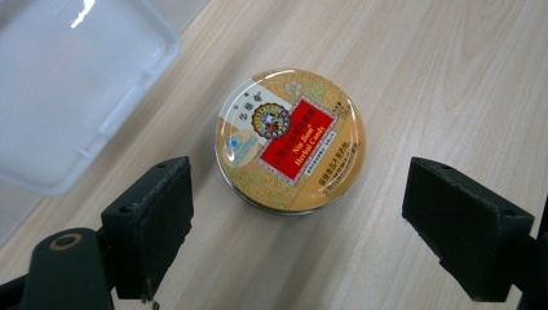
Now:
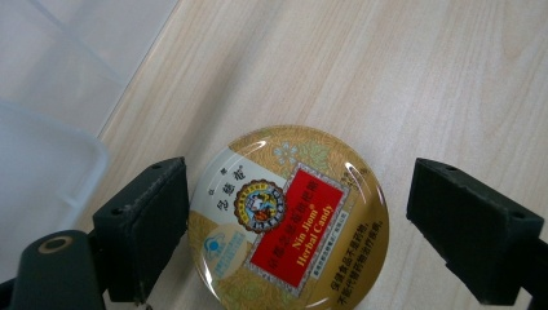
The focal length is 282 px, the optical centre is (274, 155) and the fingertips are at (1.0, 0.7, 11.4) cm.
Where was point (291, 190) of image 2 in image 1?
[295, 113]
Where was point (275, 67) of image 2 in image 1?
[289, 42]
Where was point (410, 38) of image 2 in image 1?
[393, 33]
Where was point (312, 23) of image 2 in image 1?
[319, 15]
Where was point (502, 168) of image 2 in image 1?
[458, 133]
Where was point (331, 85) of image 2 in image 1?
[330, 59]
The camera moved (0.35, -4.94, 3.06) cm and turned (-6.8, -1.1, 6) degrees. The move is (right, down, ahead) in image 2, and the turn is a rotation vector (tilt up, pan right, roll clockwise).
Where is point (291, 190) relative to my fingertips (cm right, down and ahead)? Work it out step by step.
Same point in image 1: (295, 113)
Lens distortion: small
Corrected for the turn = (295, 113) rotated by (6.8, 1.1, -6) degrees = (295, 76)
Parallax in y = 76 - 190 = -114 px
Pixels from centre = 76 - 155 = -79 px
Depth = (focal length * move down - pixels from centre * move ahead) / parallax = (282 * (-4.94) - (-79) * 3.06) / (-114) = (-1393.08 - (-241.74)) / (-114) = -1151.34 / (-114) = 10.1 cm
Right of the camera = (x - centre x) * depth / focal length = (291 - 274) * 10.1 / 282 = 0.6 cm
Down from the camera = (y - centre y) * depth / focal length = (190 - 155) * 10.1 / 282 = 1.3 cm
From the fingertips = (right, down, depth) - fingertips = (0.6, 1.3, 10.1) - (1.0, 0.7, 11.4) = (-0.4, 0.6, -1.3) cm
Is that point where the fingertips would close? yes
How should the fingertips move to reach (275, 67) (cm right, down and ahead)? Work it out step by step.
Same point in image 1: (289, 42)
Lens distortion: small
Corrected for the turn = (289, 42) rotated by (6.8, 1.1, -6) degrees = (281, 0)
Parallax in y = 0 - 67 = -67 px
Pixels from centre = 0 - 155 = -155 px
Depth = (focal length * move down - pixels from centre * move ahead) / parallax = (282 * (-4.94) - (-155) * 3.06) / (-67) = (-1393.08 - (-474.3)) / (-67) = -918.78 / (-67) = 13.7 cm
Right of the camera = (x - centre x) * depth / focal length = (275 - 274) * 13.7 / 282 = 0.0 cm
Down from the camera = (y - centre y) * depth / focal length = (67 - 155) * 13.7 / 282 = -4.3 cm
From the fingertips = (right, down, depth) - fingertips = (0.0, -4.3, 13.7) - (1.0, 0.7, 11.4) = (-1.0, -5.0, 2.3) cm
Is that point where the fingertips would close? no
